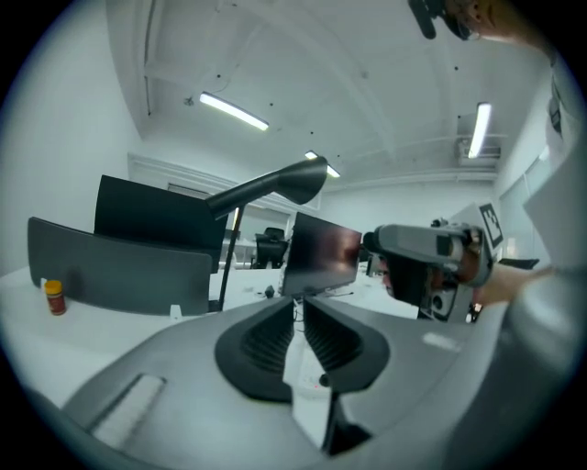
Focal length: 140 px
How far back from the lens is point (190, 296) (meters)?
Approximately 0.4m.

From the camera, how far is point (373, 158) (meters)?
Approximately 3.1m.

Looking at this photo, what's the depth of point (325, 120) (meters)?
Approximately 2.4m.

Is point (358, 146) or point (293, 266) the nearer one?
Point (293, 266).

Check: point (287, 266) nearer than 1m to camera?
Yes.

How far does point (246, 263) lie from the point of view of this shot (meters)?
Approximately 3.4m.

